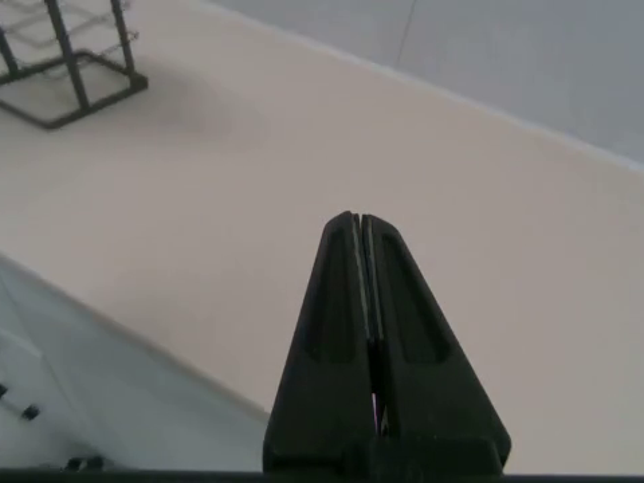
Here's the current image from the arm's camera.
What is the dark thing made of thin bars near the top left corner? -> A dark wire rack
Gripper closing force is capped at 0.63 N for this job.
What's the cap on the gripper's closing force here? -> The closing force is capped at 0.63 N.
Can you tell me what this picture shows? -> A closed black gripper is held over a mostly bare, pale beige surface, with part of a dark wire rack at the top left and grey areas beyond the surface's edges.
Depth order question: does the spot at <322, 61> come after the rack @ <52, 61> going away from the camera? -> yep
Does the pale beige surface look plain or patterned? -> Plain, with no pattern
